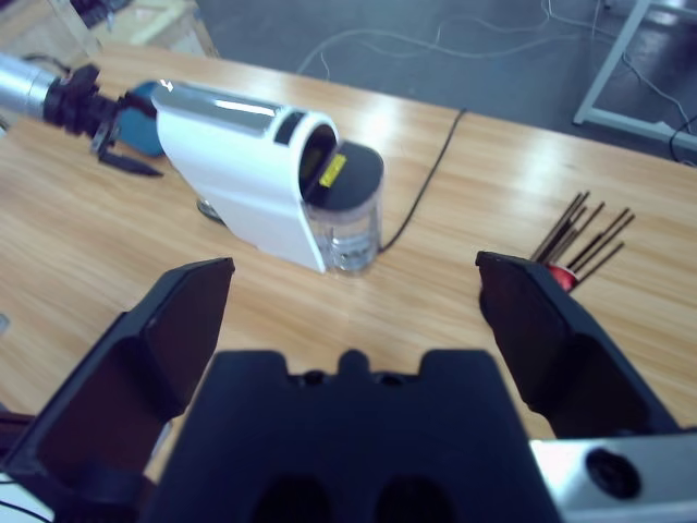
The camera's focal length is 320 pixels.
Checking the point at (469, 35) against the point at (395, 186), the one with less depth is the point at (395, 186).
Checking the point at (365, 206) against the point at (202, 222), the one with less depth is the point at (365, 206).
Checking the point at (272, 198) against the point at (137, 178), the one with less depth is the point at (272, 198).
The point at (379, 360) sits 17 in from the camera.
